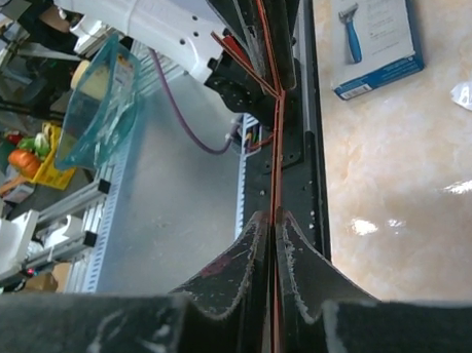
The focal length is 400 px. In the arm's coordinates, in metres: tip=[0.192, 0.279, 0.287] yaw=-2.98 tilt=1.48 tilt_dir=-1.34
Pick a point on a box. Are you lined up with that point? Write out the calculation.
Box: at (384, 23)
Spot straight below the gripper: (469, 335)
Gap right in the picture ~ -0.004 m
Gap up in the picture ~ 0.374 m
Picture right, in the arm's axes = (cos(yaw), sin(yaw)) = (cos(-2.98), sin(-2.98)) = (-0.987, -0.161)
Picture up, in the arm's axes = (-sin(yaw), cos(yaw)) = (0.161, -0.987)
Move = gap right * picture right + gap up * picture up = -0.004 * (-0.987, -0.161) + 0.374 * (0.161, -0.987) = (0.064, -0.368) m
New position = tip + move = (0.192, 0.279) + (0.064, -0.368) = (0.256, -0.089) m
Length of the move = sqrt(0.064**2 + (-0.368)**2) = 0.374 m
Lined up (within 0.02 m)? 0.374 >= 0.02, so no
